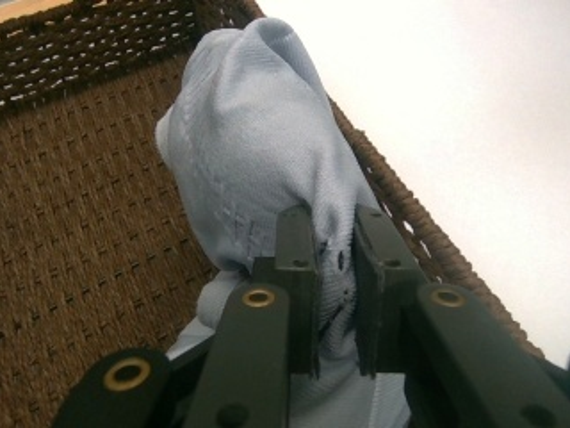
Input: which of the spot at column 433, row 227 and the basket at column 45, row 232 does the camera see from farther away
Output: basket at column 45, row 232
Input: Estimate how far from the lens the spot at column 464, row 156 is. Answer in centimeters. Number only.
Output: 32.1
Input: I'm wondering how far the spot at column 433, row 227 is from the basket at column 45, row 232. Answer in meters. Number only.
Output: 0.260
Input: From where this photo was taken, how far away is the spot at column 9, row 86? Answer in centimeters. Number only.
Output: 31.0
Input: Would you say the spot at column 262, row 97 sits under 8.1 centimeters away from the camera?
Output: No
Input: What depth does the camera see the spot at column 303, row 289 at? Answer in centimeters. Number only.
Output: 7.8
